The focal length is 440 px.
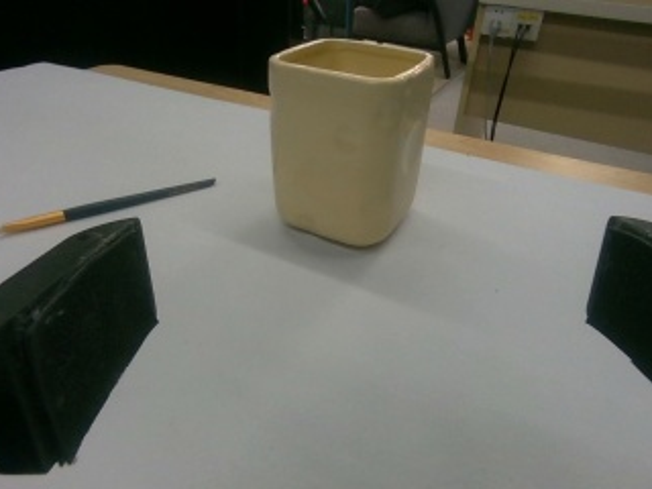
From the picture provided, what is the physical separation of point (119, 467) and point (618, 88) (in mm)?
1535

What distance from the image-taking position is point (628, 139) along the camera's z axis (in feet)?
4.306

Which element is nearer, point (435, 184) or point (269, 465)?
point (269, 465)

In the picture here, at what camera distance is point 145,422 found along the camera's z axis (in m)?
0.188

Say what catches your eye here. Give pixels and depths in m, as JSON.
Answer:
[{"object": "cream square cup", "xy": [347, 139], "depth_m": 0.244}]

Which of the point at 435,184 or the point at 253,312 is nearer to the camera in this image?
the point at 253,312

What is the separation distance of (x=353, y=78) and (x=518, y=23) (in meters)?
1.358

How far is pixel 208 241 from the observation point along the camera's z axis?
0.972 feet

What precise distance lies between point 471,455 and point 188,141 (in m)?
0.369

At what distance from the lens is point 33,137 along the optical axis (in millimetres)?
433

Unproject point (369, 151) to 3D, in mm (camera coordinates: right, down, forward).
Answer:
(25, -52, 245)

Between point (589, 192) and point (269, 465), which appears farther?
point (589, 192)

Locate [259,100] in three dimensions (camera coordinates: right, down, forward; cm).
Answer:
(-8.7, -19.1, 59.1)

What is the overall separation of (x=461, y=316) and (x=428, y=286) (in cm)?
2.9

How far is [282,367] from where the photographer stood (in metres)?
0.212

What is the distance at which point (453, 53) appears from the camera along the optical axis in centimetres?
350.3

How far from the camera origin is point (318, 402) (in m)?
0.197

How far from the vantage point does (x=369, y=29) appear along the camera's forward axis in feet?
10.282
